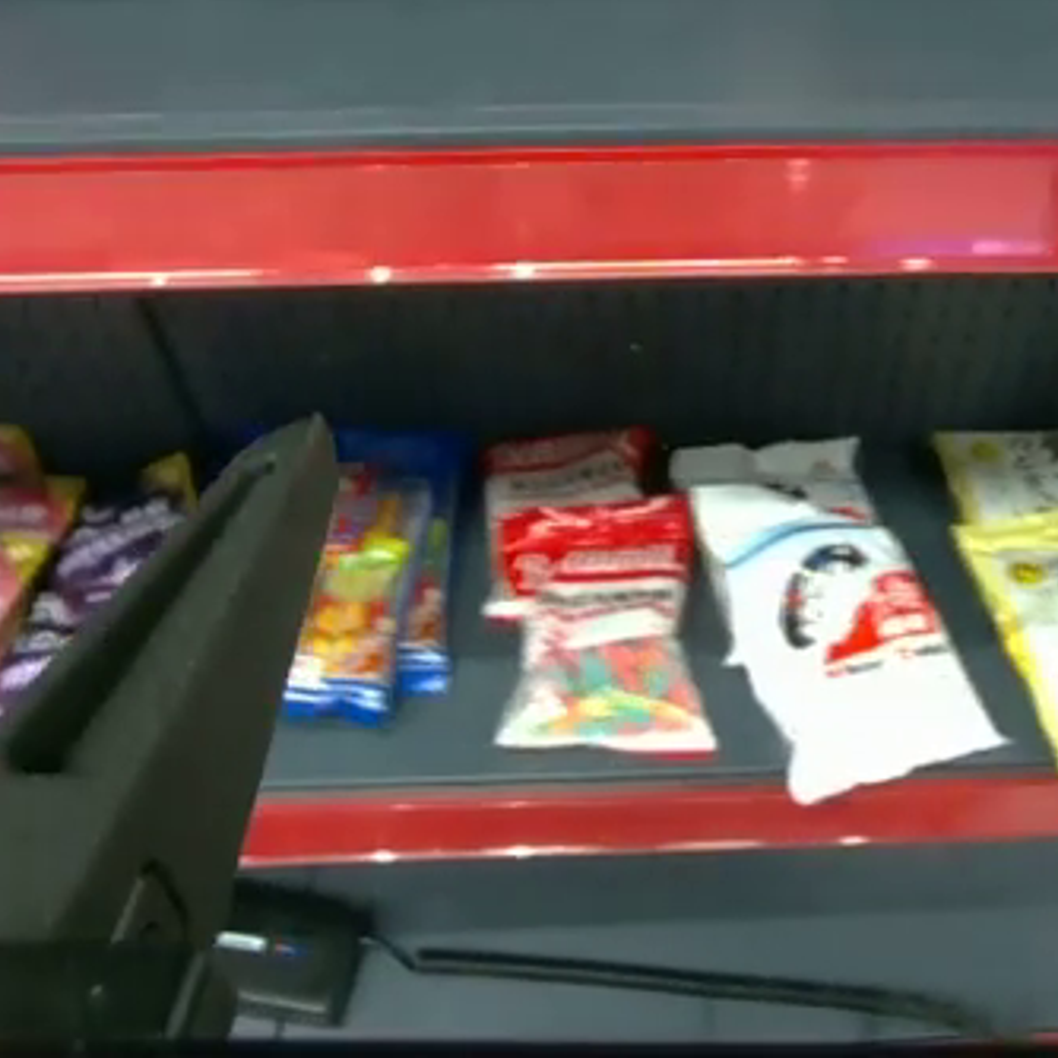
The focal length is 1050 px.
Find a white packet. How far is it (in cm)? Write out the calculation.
Location: (863, 688)
Edges: (801, 500), (899, 775)
Apparent size = √((899 − 801)² + (775 − 500)²) = 292 px
True size ≈ 17.2 cm
Distance from the camera = focal length × true size / apparent size = 1050 × 17.2 / 292 = 61.8 cm
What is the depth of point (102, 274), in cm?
31.5
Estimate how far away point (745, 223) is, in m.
0.314
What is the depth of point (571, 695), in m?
0.609
